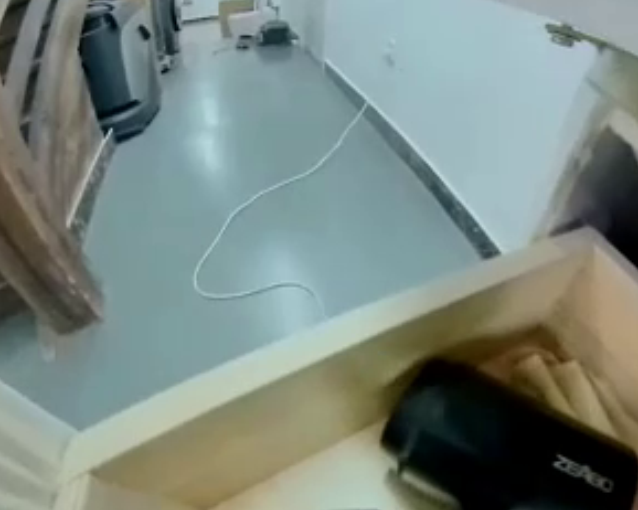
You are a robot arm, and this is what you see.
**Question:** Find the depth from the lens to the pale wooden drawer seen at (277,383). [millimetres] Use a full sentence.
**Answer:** The pale wooden drawer seen at (277,383) is at a depth of 124 millimetres.

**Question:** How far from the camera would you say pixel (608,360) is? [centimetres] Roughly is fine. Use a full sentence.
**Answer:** Pixel (608,360) has a depth from the camera of 16 centimetres.

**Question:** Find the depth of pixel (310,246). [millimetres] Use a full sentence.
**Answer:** Pixel (310,246) appears at a camera distance of 1100 millimetres.

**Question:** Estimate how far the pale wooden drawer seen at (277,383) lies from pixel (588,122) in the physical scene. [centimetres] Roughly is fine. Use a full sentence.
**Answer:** Pixel (588,122) and the pale wooden drawer seen at (277,383) sit about 19 centimetres from each other.

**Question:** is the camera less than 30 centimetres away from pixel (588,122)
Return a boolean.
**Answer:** true

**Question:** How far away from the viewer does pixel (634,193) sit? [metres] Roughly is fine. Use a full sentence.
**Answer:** From where the picture was taken, pixel (634,193) is about 0.16 metres away.

